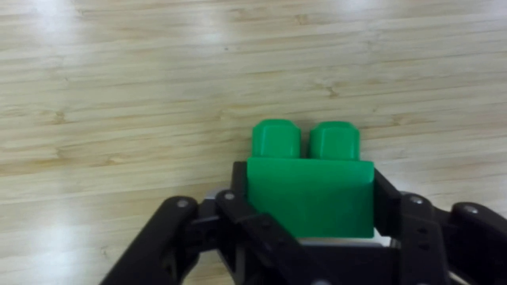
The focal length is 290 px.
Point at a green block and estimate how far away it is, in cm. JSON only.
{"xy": [314, 192], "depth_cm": 14.1}
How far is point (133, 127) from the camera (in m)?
0.169
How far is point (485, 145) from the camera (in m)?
0.181
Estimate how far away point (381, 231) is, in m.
0.138
